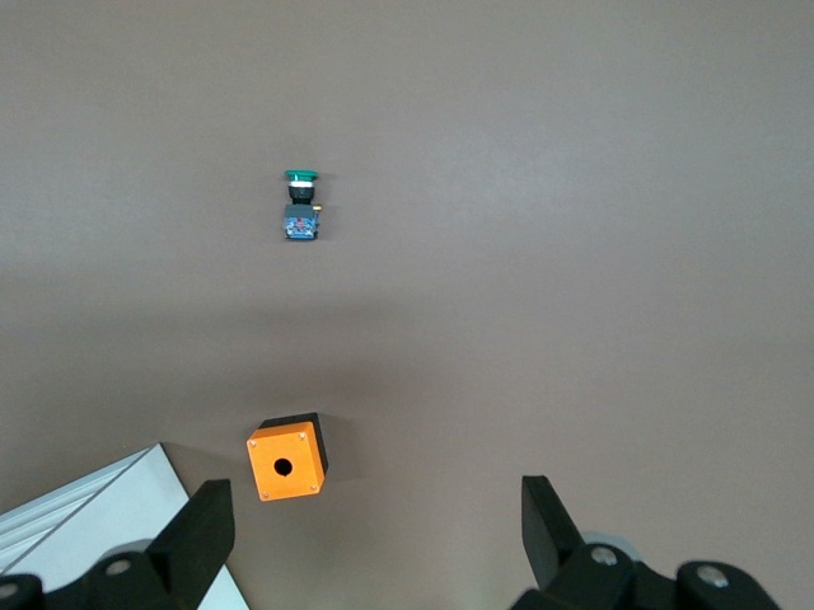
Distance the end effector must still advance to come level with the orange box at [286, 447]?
Roughly 0.393m ahead of the tips.

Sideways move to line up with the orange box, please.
That's 0.129m to the left.

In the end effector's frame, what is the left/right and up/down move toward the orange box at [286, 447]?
Move the gripper 0.129m to the left and 0.151m down.

